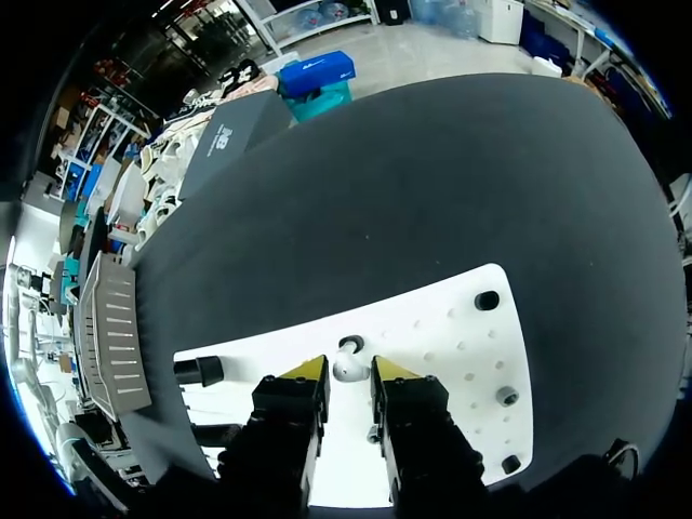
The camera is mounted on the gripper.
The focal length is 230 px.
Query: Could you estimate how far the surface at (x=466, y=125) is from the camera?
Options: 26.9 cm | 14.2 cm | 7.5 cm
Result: 14.2 cm
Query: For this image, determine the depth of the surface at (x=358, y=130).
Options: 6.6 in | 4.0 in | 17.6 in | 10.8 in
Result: 6.6 in
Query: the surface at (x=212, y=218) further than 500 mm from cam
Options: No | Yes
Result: No
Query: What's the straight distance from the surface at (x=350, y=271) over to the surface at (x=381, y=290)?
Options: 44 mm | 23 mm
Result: 23 mm
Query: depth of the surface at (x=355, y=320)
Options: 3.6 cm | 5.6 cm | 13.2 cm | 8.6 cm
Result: 13.2 cm
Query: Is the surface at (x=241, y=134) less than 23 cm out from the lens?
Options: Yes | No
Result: No
